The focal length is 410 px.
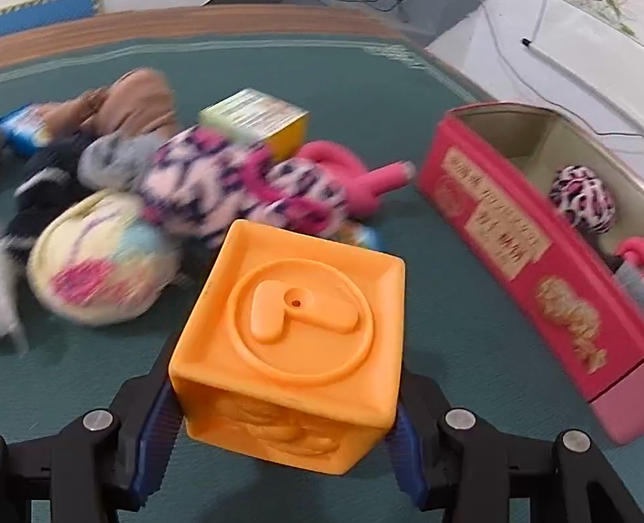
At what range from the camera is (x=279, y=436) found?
9.7 centimetres

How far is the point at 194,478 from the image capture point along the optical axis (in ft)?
0.451

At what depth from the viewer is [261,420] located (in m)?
0.092

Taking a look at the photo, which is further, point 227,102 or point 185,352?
point 227,102

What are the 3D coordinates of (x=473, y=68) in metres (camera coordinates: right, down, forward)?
(0.623, -0.754, 1.417)

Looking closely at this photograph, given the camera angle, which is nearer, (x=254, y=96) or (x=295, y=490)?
(x=295, y=490)

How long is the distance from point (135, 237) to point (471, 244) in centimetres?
20.1

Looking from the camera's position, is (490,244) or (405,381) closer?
(405,381)

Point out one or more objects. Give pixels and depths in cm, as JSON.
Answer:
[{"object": "yellow-orange cube", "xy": [291, 353], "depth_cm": 9.3}]

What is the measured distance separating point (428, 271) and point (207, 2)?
2.009 m

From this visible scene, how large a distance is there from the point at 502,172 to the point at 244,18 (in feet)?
1.595

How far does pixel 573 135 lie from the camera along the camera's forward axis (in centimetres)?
31.6

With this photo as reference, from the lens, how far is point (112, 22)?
47.2 centimetres

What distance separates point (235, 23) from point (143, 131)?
383mm

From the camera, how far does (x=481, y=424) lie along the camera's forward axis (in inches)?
3.02

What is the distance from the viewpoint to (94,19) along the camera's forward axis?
48.1 cm

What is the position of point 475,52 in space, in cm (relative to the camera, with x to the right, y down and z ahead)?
(62.8, -80.8, 137.9)

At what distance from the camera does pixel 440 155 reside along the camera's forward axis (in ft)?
0.849
